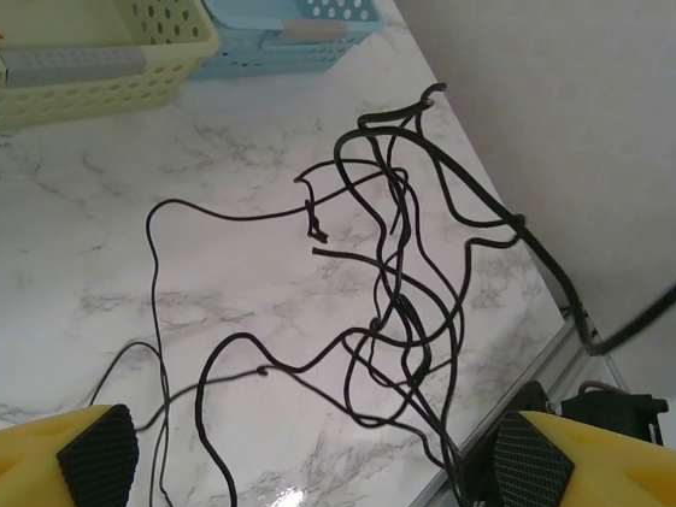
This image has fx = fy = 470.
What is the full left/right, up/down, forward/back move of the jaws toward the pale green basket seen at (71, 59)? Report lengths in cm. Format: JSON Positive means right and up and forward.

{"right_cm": -13.8, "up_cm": 5.7, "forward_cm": 21.5}

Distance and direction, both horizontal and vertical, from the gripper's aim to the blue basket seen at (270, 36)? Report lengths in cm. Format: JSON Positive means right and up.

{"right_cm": -4.2, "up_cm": 6.6}

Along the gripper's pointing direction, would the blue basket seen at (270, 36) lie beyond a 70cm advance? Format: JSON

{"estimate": false}

